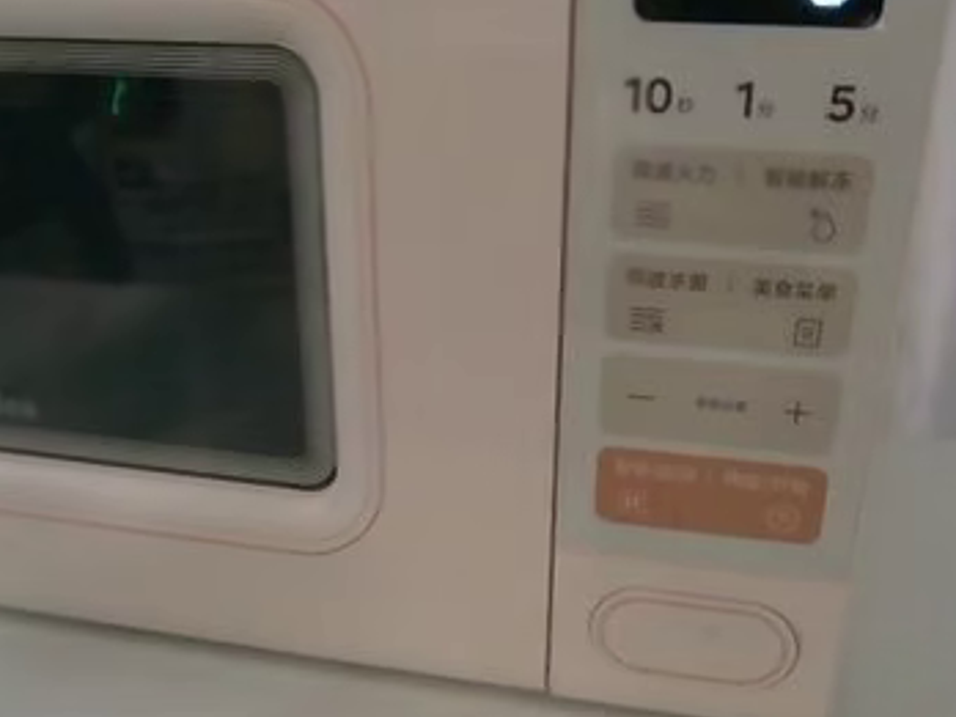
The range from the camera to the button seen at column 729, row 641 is 11.9 inches.
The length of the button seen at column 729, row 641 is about 2.2 inches.
